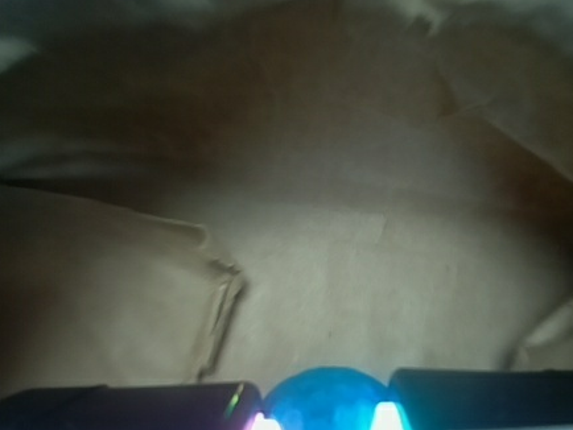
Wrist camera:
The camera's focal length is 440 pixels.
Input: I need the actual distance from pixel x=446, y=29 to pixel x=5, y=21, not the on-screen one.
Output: About 9.0 cm
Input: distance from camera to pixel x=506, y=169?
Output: About 15.1 cm
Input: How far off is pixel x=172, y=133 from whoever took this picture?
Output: About 15.3 cm
